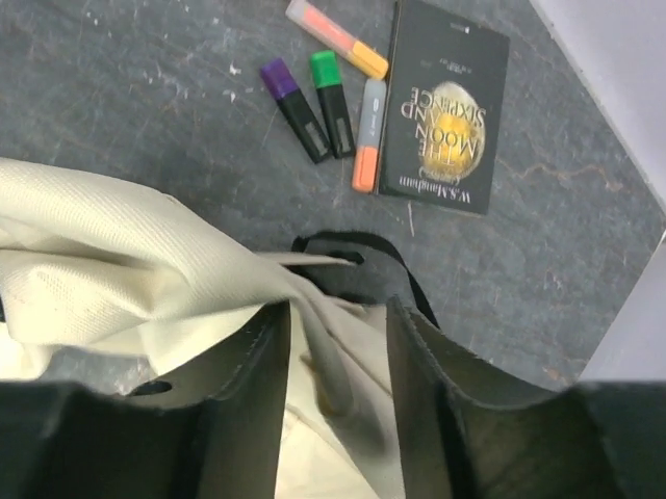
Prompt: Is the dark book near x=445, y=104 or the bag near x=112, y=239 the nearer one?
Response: the bag

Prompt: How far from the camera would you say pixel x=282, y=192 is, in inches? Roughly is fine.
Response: Its depth is about 18 inches.

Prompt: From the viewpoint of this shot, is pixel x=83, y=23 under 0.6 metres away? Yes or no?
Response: Yes.

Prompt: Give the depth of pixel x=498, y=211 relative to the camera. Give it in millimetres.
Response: Around 558 millimetres.

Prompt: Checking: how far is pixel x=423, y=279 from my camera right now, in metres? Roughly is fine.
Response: 0.52 metres.

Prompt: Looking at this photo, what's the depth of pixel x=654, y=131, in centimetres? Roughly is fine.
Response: The camera is 62 centimetres from pixel x=654, y=131.

